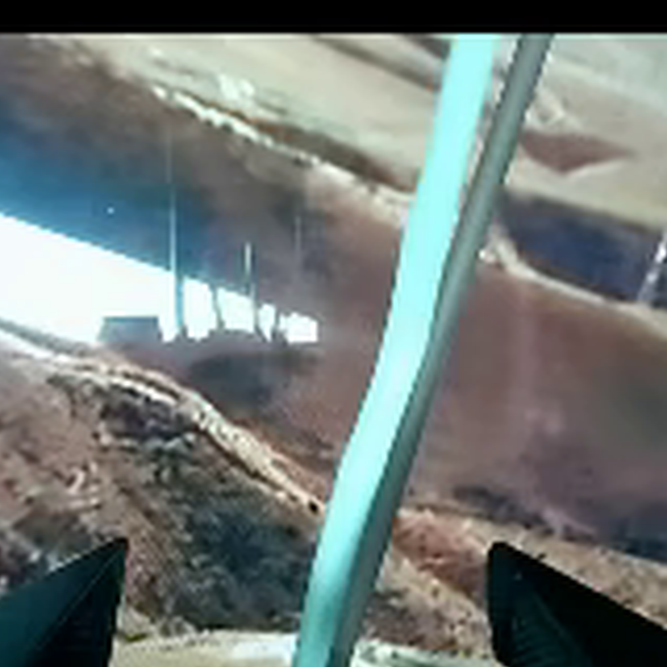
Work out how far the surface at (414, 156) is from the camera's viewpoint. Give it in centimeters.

roughly 24.8 centimeters

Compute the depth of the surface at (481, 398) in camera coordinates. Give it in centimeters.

roughly 26.0 centimeters

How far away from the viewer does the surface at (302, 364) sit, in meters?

roughly 0.253 meters

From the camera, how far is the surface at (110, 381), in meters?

roughly 0.249 meters

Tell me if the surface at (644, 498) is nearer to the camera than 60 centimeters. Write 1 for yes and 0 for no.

1

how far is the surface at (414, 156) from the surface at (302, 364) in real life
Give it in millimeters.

roughly 58 millimeters

